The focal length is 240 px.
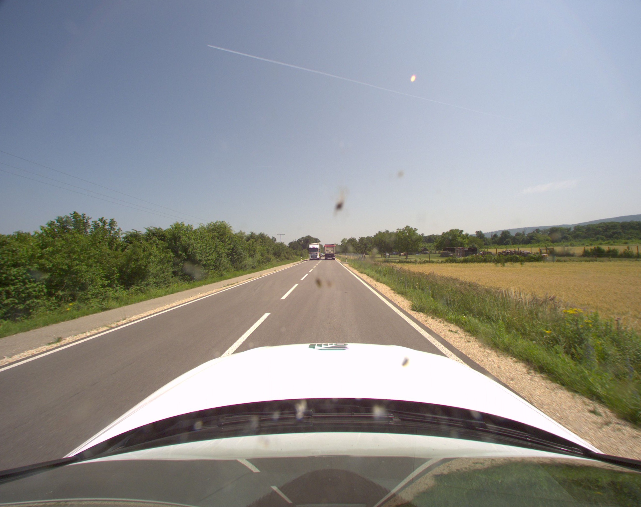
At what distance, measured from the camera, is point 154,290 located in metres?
12.8

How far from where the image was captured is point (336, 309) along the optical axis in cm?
643

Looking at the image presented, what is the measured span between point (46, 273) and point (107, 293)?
1991mm

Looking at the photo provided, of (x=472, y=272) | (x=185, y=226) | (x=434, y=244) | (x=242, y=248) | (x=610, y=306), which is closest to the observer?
(x=610, y=306)

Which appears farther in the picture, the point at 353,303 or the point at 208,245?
the point at 208,245

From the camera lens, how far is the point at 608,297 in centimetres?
881

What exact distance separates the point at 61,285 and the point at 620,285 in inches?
924

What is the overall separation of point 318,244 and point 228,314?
2275 inches

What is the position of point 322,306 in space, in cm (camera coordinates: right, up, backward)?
(-7, -157, -699)

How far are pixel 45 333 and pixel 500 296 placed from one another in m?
11.6

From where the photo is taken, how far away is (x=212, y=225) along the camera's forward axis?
1145 inches

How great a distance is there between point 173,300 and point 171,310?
147 inches

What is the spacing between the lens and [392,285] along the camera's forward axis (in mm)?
10994

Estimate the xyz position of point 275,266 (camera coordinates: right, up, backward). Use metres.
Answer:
(-7.79, -2.20, -37.94)

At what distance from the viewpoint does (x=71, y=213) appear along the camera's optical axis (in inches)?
613

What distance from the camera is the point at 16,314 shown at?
24.4ft

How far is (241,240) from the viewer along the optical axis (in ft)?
90.6

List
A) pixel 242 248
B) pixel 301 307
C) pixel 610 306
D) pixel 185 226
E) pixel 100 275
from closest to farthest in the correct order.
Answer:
pixel 301 307, pixel 610 306, pixel 100 275, pixel 185 226, pixel 242 248

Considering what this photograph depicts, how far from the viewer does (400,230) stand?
63477mm

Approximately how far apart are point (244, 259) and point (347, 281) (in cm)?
1815

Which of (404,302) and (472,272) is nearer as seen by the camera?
(404,302)

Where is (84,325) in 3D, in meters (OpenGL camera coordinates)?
(-6.97, -2.09, -6.95)
